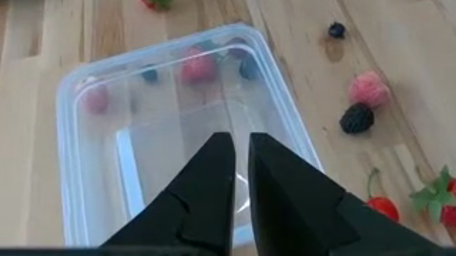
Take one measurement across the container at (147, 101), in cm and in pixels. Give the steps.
Actual size ≈ 20.8 cm
Edge pixels: (61, 182), (299, 117)
Size in pixels = √((299 - 61)² + (182 - 117)²) = 247 px
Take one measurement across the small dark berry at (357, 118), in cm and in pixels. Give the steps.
Actual size ≈ 2.9 cm
Edge pixels: (341, 127), (373, 111)
Size in pixels = √((373 - 341)² + (127 - 111)²) = 36 px
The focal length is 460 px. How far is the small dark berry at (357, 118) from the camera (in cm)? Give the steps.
Distance = focal length × actual size / size in pixels = 460 × 2.9 / 36 = 37.1 cm
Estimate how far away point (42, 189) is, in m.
0.392
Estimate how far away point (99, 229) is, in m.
0.354
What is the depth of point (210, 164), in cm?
8.7
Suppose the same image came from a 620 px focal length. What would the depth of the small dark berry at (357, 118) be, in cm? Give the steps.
Distance = focal length × actual size / size in pixels = 620 × 2.9 / 36 = 49.9 cm
